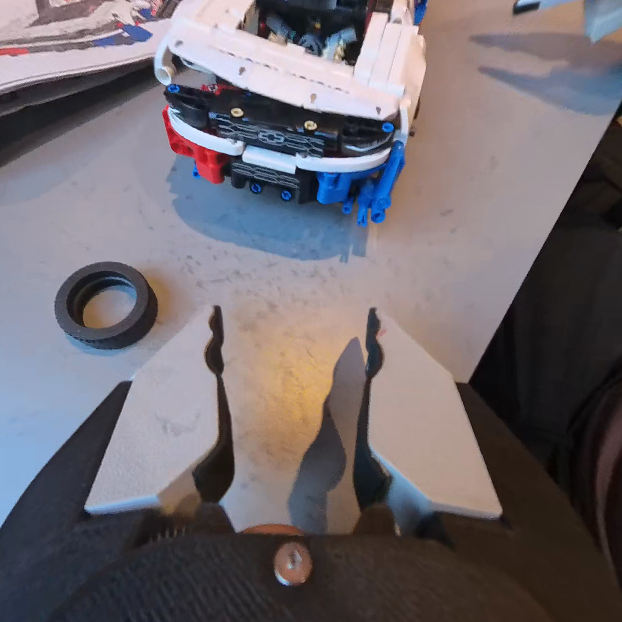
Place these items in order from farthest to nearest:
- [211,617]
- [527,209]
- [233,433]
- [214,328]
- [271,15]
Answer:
[527,209] > [271,15] > [233,433] > [214,328] > [211,617]

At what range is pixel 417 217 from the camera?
0.695ft

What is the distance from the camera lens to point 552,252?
1.095ft

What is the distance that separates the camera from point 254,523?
5.10 inches

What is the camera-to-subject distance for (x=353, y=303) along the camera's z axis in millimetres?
181

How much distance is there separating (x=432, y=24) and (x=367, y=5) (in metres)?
0.166

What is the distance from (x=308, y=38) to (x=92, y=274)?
0.168 meters

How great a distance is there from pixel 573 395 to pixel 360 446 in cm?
29.4

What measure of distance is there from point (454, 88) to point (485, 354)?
229mm

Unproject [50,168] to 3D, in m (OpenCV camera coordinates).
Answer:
(-0.156, -0.084, 0.193)

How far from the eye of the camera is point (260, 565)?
0.046 m

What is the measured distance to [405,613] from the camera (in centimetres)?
4.2

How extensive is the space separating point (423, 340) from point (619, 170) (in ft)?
2.462

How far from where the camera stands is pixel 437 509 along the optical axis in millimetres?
59

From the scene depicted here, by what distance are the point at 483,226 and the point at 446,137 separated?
3.05 inches

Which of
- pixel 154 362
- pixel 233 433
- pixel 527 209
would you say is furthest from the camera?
pixel 527 209

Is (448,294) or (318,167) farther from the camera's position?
(448,294)

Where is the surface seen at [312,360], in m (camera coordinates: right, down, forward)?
(0.001, 0.026, 0.164)

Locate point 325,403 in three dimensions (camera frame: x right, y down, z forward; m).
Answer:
(0.007, 0.046, 0.155)

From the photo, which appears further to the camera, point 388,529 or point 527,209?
point 527,209

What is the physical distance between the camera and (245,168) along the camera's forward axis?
15.5 cm

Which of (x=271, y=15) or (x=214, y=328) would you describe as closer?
(x=214, y=328)

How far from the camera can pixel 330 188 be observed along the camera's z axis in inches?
6.14
